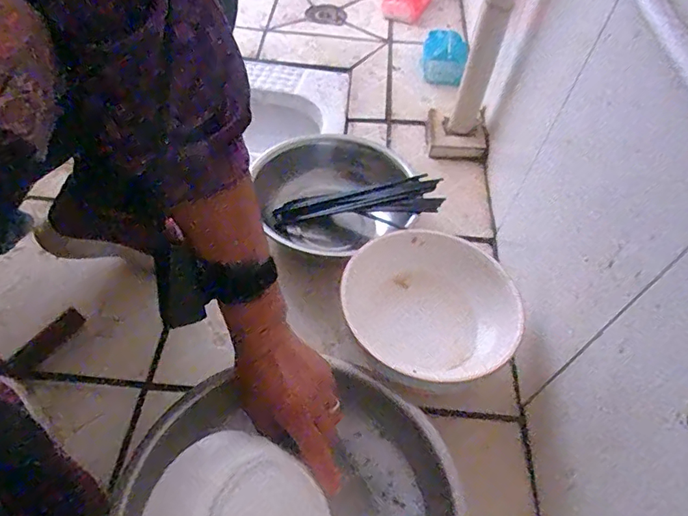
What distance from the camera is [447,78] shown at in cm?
107.6

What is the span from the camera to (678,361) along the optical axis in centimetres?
37.4

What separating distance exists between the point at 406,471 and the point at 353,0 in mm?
1242

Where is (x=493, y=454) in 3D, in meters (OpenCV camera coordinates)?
(0.187, 0.246, 0.607)

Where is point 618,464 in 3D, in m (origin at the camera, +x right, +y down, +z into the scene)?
(0.246, 0.185, 0.436)

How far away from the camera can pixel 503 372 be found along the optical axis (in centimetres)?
67.4

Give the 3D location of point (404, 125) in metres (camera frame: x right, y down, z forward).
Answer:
(0.125, -0.273, 1.003)

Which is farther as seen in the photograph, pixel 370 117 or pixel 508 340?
pixel 370 117

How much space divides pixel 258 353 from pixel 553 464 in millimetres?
363

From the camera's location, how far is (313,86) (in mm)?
1087

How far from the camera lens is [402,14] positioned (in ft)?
4.115

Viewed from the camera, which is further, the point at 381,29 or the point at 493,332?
the point at 381,29

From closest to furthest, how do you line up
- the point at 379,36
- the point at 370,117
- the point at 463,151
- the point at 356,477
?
the point at 356,477, the point at 463,151, the point at 370,117, the point at 379,36

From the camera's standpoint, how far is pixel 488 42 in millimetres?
899

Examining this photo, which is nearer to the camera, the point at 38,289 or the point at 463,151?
the point at 38,289

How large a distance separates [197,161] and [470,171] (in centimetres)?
64.3

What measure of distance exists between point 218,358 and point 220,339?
0.027 metres

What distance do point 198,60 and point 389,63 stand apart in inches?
34.90

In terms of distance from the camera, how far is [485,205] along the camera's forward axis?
86.5 centimetres

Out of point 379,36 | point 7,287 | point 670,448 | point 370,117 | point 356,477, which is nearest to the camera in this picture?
point 670,448

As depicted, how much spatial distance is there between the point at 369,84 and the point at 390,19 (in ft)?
0.860

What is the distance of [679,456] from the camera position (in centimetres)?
36.3

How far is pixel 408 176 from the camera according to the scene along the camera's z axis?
0.807 metres
